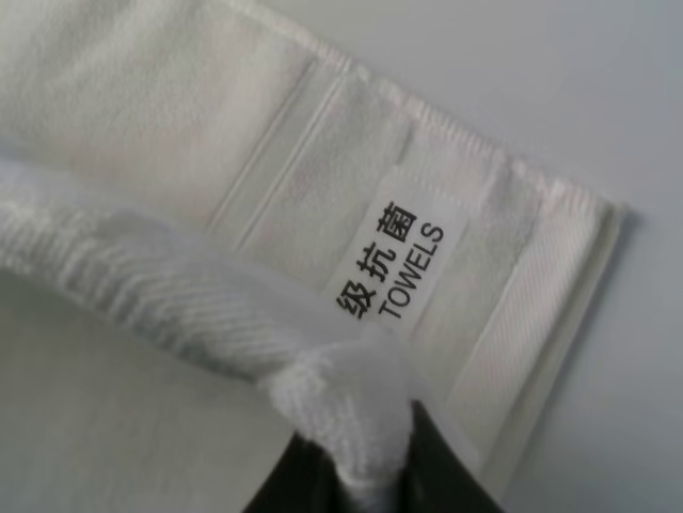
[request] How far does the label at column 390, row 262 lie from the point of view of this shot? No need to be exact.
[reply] The depth is 202 millimeters.
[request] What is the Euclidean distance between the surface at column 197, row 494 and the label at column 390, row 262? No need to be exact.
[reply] roughly 87 millimeters
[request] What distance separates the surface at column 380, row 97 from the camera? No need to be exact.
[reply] Somewhere near 216 millimeters.
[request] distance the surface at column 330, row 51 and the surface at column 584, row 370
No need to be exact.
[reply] My estimate is 132 millimeters.
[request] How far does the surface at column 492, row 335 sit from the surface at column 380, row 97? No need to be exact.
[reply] 86 millimeters or so.
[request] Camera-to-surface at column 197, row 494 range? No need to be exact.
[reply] Roughly 174 millimeters.
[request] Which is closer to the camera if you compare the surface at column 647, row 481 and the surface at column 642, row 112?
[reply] I'd say the surface at column 647, row 481.
